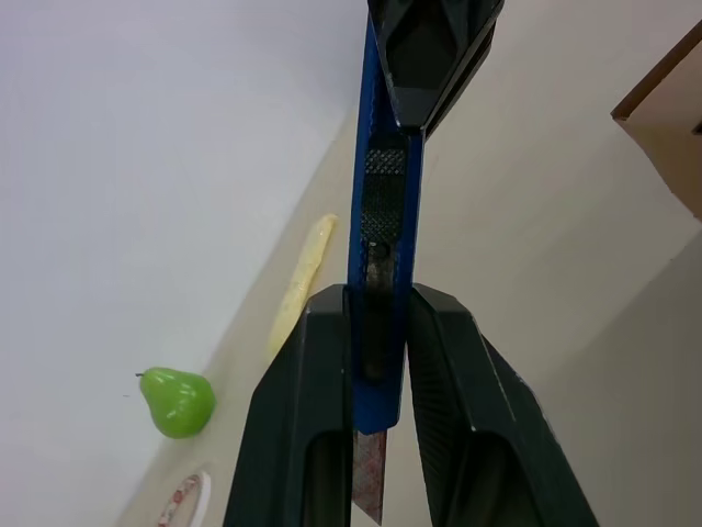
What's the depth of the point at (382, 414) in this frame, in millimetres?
94 millimetres

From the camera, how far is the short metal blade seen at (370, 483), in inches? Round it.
4 inches

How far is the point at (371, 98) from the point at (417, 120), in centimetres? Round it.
1 centimetre

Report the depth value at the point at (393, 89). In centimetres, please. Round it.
8 centimetres

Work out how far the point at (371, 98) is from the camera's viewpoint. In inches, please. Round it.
3 inches

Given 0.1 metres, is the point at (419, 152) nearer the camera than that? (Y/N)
Y

